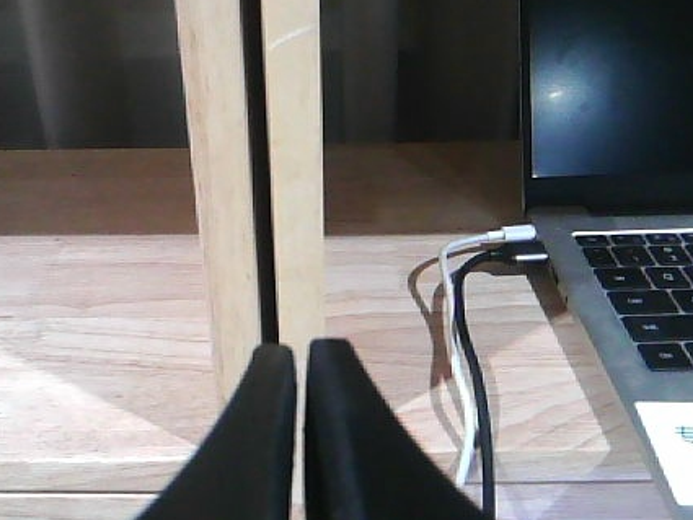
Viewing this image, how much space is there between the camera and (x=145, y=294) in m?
0.425

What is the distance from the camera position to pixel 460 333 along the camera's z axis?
1.227ft

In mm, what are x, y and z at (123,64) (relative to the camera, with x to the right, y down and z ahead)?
(-184, -162, 650)

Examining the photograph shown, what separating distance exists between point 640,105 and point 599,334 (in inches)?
6.34

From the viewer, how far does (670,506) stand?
30.1 centimetres

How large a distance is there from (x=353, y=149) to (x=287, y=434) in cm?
50.8

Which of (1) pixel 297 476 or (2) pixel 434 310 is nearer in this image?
(1) pixel 297 476

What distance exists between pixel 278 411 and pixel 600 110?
0.415 m

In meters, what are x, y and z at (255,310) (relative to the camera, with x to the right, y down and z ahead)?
(-0.033, 0.018, 0.291)

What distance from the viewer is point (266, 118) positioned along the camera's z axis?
255 mm

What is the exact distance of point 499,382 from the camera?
0.370m

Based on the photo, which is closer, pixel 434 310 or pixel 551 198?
pixel 434 310

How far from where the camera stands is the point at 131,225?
0.488m

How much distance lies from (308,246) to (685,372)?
7.08 inches

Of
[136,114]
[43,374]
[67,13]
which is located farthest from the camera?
[136,114]

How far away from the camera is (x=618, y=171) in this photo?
472mm

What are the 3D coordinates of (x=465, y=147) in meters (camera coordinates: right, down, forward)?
(0.087, -0.082, 0.591)

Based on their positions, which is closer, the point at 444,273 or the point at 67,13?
the point at 444,273

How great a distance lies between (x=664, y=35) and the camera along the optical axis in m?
0.461

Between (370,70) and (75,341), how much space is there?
346 mm

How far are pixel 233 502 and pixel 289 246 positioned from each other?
20.6cm

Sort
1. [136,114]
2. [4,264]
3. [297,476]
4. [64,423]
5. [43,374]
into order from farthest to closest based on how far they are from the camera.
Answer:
1. [136,114]
2. [4,264]
3. [43,374]
4. [64,423]
5. [297,476]

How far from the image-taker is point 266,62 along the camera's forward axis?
244 mm
